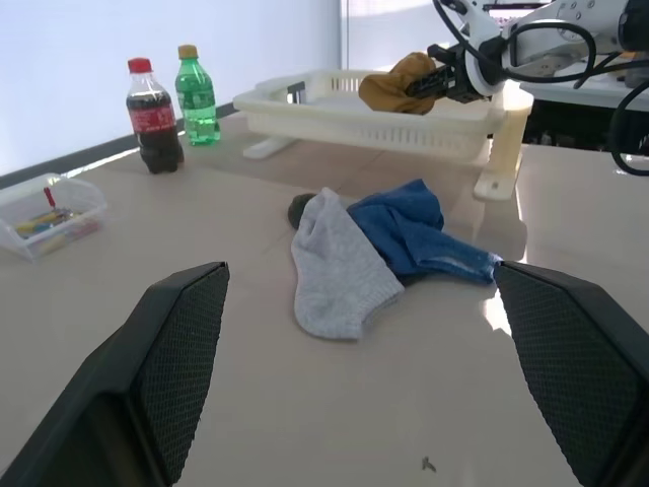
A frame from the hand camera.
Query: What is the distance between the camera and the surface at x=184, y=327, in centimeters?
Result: 7.4
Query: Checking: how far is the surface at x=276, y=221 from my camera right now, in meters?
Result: 0.472
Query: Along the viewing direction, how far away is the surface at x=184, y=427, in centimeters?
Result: 7.2
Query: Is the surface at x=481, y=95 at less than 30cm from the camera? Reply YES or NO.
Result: NO
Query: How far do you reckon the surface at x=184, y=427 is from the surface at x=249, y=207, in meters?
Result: 0.447
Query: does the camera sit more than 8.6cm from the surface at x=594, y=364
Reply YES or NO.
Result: NO
